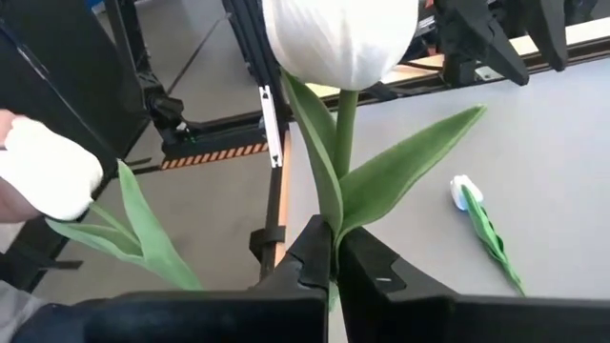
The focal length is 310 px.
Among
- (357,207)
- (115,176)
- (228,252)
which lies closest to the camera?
(357,207)

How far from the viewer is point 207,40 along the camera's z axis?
3727 millimetres

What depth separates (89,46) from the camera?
2189 mm

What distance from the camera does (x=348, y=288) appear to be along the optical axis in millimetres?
84

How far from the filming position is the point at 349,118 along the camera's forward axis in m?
0.097

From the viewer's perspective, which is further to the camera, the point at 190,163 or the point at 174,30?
the point at 174,30

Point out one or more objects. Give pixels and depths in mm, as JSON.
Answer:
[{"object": "bud", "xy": [340, 39], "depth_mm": 77}]

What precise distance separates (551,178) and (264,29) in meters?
0.474

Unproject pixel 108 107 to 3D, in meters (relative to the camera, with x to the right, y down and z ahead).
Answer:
(-1.461, -0.487, 2.251)

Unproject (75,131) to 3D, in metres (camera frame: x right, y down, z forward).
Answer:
(-1.498, -0.269, 1.982)

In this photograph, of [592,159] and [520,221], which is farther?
[592,159]

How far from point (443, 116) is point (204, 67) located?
10.254 feet

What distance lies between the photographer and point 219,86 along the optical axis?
2778 millimetres

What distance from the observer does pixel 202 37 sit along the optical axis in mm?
3788

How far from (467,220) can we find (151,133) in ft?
8.486

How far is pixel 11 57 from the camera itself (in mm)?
1688

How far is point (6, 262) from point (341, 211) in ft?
7.199

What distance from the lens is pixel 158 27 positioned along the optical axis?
446.6 centimetres
